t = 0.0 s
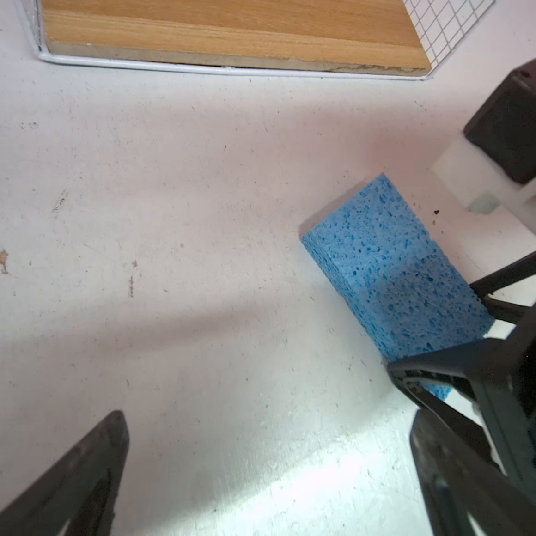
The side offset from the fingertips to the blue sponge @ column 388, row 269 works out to 3.0 inches right.
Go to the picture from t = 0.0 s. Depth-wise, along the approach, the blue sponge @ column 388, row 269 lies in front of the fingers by 4.2 inches.
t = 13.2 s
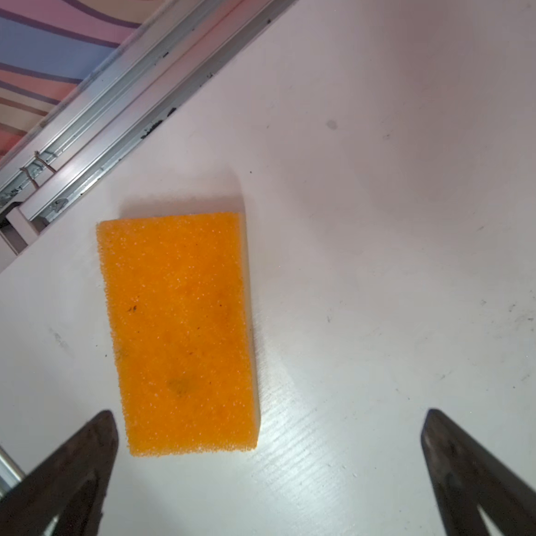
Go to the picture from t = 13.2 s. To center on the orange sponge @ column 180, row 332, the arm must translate left.
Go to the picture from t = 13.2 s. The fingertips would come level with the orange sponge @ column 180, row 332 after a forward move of 2.3 inches.
